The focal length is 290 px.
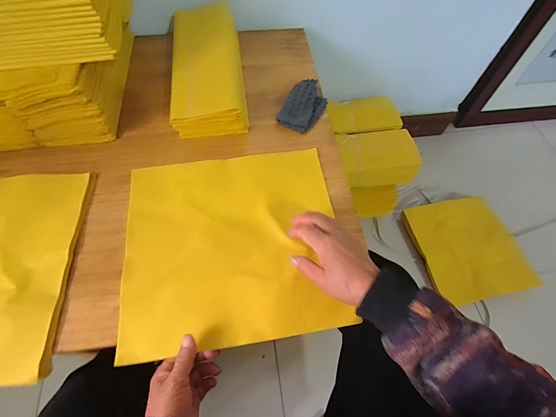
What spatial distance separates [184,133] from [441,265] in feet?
2.612

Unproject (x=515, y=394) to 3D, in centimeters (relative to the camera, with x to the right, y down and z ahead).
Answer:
(20.3, 15.9, 25.1)

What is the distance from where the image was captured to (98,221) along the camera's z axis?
1.494ft

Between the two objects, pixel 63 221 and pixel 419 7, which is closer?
pixel 63 221

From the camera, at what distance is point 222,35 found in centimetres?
56.1

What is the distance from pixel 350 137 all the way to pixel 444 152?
0.872 m

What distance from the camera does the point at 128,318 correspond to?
0.385 metres

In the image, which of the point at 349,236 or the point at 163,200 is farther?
the point at 163,200

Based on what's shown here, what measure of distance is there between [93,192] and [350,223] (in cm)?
41.5

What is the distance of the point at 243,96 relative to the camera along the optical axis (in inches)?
22.52

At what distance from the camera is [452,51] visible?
97.3cm

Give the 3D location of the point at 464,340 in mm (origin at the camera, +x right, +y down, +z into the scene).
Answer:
(179, 127, 283)

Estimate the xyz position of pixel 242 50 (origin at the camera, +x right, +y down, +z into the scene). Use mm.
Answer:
(-82, -363, 674)

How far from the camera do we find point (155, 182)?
0.488 m

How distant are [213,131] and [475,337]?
469 millimetres

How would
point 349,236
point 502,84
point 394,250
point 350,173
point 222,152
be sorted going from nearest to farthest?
point 349,236 < point 222,152 < point 350,173 < point 394,250 < point 502,84

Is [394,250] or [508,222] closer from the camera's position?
[394,250]

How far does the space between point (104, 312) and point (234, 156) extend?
0.313 meters

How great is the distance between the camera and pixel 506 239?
0.886 metres

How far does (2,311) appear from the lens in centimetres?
37.8

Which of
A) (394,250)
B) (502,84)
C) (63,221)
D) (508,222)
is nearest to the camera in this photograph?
(63,221)

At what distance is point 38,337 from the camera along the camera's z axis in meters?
0.361

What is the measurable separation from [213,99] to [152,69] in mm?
232
